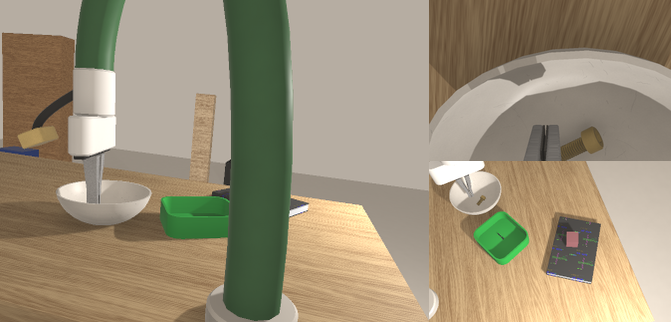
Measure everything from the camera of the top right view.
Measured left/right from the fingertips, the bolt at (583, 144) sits 0.023 meters to the right.
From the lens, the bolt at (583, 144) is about 0.138 meters away.
